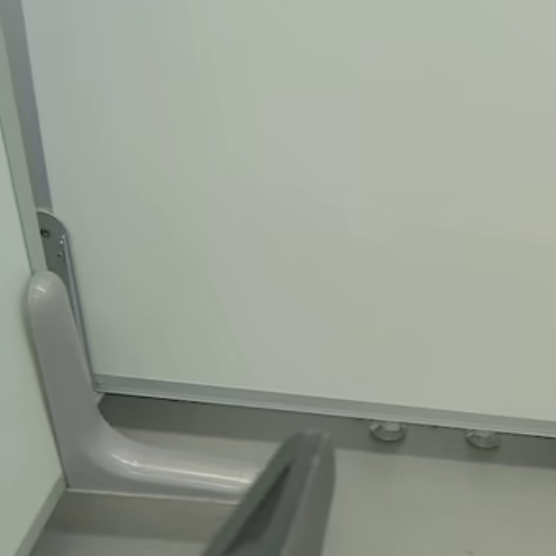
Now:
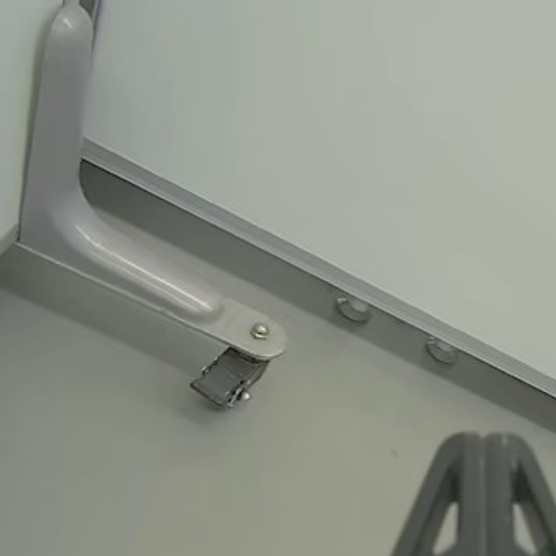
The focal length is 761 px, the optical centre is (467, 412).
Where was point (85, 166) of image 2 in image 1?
[104, 398]
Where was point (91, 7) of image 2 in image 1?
[61, 266]
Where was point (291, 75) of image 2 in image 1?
[249, 254]
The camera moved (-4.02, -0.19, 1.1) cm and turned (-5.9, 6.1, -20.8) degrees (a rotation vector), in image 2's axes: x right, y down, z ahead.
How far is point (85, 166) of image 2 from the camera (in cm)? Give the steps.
Same point in image 1: (104, 398)
Lens distortion: too large to triangulate
Depth by eye ≈ 68.2 cm
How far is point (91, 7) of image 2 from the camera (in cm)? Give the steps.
Same point in image 1: (61, 266)
Lens distortion: too large to triangulate
Depth by eye ≈ 55.7 cm
